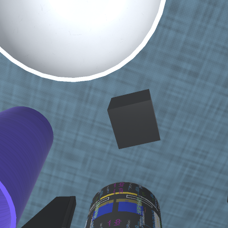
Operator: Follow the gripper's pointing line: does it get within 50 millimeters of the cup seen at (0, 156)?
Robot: no
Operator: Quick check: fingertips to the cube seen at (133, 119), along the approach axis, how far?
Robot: Close to 9.0 centimeters.
